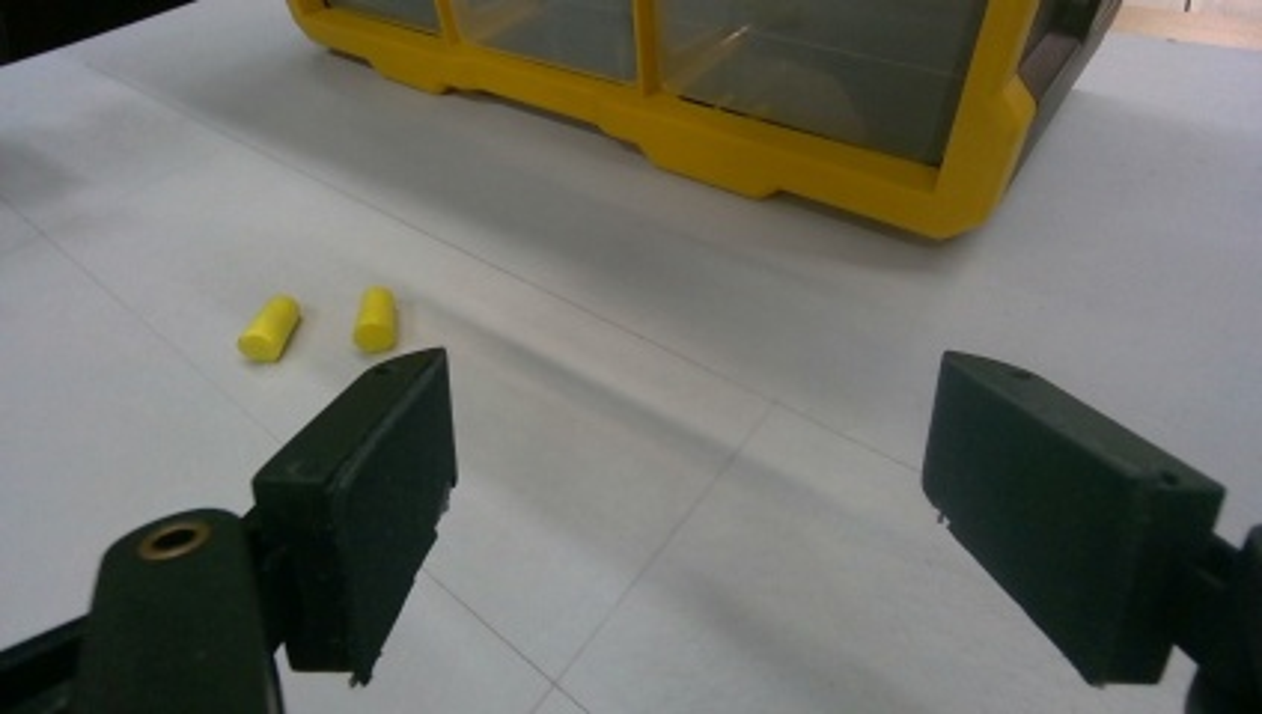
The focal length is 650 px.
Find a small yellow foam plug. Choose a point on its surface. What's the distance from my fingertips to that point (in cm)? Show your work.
Where the fingertips would meet: at (681, 394), depth ≈ 11.2 cm
Small yellow foam plug: at (266, 337), depth ≈ 20.4 cm
Ahead = object depth - fingertip depth = 20.4 - 11.2 = 9.2 cm
Right of the fingertips ≈ -12.4 cm
Down from the fingertips ≈ -1.2 cm
Total distance = sqrt(ahead^2 + right^2 + down^2) = sqrt(9.2^2 + (-12.4)^2 + (-1.2)^2) = 15.5 cm
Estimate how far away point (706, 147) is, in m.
0.245
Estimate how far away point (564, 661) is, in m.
0.142
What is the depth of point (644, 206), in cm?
25.4
